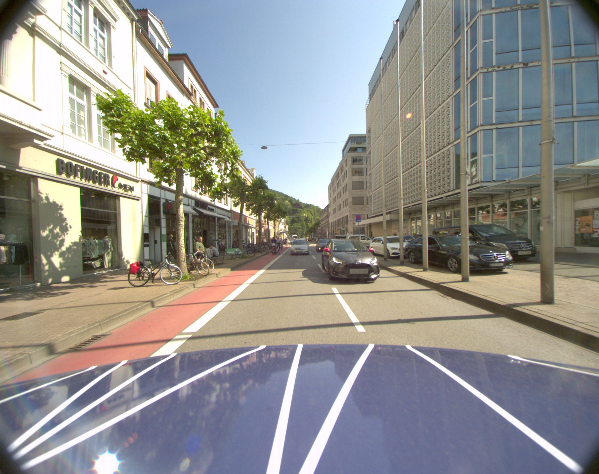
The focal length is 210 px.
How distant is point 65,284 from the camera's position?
324 inches

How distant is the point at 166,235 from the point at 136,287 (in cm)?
766

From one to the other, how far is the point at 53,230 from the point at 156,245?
6.13 m

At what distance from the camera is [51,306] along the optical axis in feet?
18.4

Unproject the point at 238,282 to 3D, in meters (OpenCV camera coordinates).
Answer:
(-2.45, 1.71, 8.27)

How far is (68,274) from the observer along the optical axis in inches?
329

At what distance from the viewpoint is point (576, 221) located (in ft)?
36.9

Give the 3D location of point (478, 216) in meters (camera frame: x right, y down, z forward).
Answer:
(14.43, -1.81, 17.09)

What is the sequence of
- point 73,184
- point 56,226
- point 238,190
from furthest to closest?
1. point 238,190
2. point 73,184
3. point 56,226

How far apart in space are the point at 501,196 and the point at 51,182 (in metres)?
24.7

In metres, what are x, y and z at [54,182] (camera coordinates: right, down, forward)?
(-9.20, -2.11, 7.88)

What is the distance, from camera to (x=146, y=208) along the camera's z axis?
12730 millimetres

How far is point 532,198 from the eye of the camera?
12965 mm

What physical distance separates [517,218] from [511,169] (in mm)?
3723

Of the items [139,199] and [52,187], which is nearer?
[52,187]

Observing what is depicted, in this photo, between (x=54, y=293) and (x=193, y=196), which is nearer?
(x=54, y=293)

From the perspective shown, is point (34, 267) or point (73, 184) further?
point (73, 184)

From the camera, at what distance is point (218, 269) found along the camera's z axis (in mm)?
11408

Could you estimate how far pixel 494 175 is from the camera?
1542cm

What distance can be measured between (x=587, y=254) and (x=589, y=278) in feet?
22.5

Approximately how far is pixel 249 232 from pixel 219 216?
17.2m

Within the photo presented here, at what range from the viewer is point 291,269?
36.9 ft

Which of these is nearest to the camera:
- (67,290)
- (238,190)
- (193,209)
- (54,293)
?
(54,293)
